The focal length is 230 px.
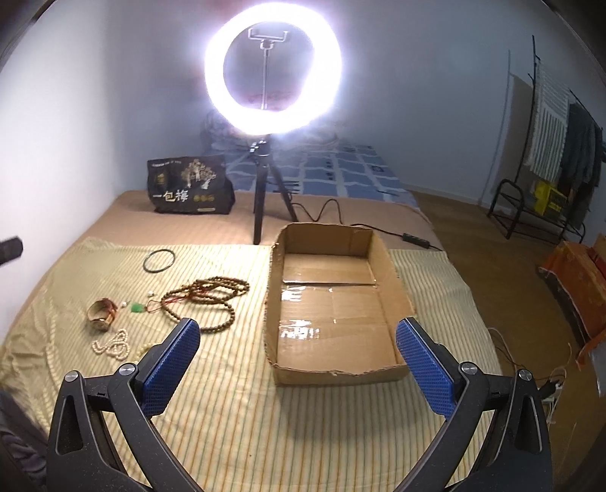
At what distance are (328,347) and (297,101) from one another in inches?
14.73

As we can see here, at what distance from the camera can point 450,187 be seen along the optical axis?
5.239 ft

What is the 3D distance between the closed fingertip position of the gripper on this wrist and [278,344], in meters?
0.17

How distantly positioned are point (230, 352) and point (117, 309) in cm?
22.0

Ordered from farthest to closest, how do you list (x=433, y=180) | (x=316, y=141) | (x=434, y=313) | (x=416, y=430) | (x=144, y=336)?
1. (x=433, y=180)
2. (x=316, y=141)
3. (x=434, y=313)
4. (x=144, y=336)
5. (x=416, y=430)

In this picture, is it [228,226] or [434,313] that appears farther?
[228,226]

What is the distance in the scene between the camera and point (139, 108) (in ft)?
1.94

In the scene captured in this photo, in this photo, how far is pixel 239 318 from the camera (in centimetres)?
31.3

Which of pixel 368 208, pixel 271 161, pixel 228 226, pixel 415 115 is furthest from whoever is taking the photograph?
pixel 415 115

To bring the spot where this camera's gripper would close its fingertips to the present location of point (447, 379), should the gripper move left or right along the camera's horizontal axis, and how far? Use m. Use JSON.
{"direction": "right", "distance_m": 0.050}

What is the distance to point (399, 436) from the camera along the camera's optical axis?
182 millimetres

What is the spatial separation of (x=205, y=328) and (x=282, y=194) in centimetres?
31.9

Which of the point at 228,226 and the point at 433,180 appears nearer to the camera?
the point at 228,226

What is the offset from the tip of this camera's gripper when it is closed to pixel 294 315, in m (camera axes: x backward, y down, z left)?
(-0.189, 0.053, 0.006)

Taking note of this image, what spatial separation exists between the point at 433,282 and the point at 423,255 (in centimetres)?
8.7

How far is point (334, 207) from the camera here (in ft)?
1.96

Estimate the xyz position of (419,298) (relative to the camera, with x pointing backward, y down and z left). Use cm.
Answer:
(-34.9, 7.8, -20.3)

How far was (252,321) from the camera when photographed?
31.1 centimetres

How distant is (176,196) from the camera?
527 millimetres

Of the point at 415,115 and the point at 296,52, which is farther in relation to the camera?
the point at 415,115

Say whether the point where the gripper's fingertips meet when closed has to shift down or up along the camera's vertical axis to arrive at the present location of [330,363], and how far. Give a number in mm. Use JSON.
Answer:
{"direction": "down", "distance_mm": 99}

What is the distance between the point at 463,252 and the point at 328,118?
1.01 m

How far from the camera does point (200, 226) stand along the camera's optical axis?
506 mm

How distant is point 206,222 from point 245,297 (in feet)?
0.85

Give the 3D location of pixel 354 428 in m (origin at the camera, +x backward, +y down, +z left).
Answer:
(-0.196, 0.194, -0.062)

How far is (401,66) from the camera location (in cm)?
110.1

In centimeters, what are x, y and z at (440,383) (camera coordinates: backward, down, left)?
(-6.2, 4.7, -5.1)
